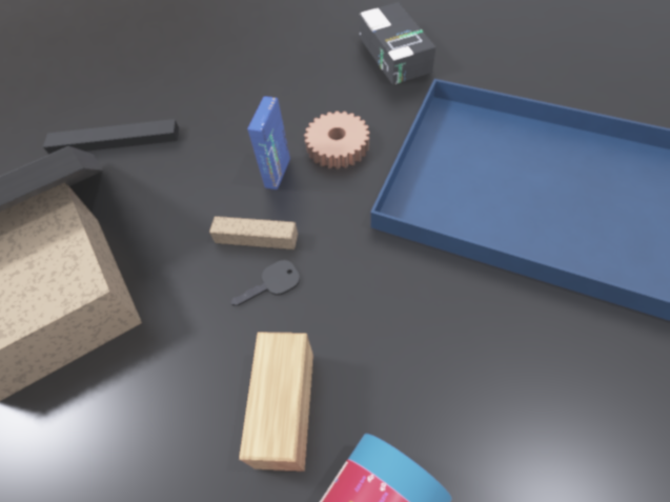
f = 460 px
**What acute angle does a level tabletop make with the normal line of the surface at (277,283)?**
90°

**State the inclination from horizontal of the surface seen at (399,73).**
90°

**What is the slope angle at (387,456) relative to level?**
21°

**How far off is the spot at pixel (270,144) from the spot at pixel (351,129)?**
78 millimetres

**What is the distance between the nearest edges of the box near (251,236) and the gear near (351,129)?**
68 millimetres

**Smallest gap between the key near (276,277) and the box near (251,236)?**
11 millimetres

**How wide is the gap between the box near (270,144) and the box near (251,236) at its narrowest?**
40 millimetres

